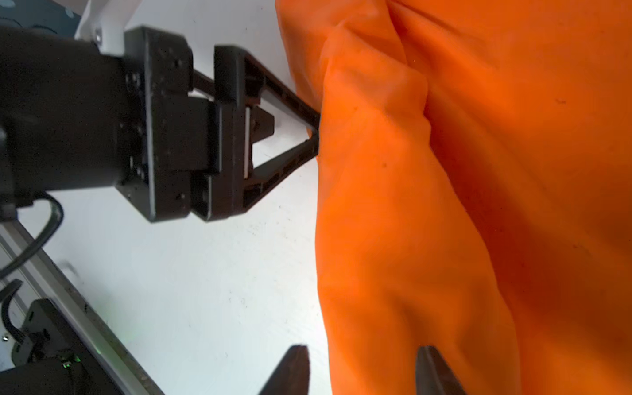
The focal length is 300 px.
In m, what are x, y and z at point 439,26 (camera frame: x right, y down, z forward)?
(0.076, -0.098, 0.172)

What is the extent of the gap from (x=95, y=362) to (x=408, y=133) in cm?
35.8

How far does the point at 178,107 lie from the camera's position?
0.12 metres

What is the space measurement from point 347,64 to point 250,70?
0.04 meters

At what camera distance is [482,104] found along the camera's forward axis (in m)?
0.16

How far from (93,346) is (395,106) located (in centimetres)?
36.2

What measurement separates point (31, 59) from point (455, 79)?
0.604ft

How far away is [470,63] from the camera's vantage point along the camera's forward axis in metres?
0.16

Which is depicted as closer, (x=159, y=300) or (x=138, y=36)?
(x=138, y=36)

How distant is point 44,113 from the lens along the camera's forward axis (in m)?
0.11

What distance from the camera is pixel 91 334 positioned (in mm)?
334

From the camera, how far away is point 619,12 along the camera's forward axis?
130 mm

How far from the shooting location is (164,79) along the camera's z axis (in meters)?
0.12

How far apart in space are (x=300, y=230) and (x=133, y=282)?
0.19 meters

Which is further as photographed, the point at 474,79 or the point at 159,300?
the point at 159,300

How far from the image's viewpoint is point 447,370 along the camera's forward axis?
0.07 meters

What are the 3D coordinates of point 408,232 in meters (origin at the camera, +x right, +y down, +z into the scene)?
(0.038, 0.013, 0.116)

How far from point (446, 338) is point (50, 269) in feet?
1.44

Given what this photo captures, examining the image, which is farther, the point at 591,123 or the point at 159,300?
the point at 159,300

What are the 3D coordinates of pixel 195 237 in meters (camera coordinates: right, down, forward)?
(-0.103, 0.032, 0.281)

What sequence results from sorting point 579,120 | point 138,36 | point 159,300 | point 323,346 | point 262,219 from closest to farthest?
point 138,36 < point 579,120 < point 323,346 < point 262,219 < point 159,300

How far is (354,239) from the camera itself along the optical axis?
0.12 metres

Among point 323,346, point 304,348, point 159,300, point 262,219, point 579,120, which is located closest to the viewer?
point 304,348
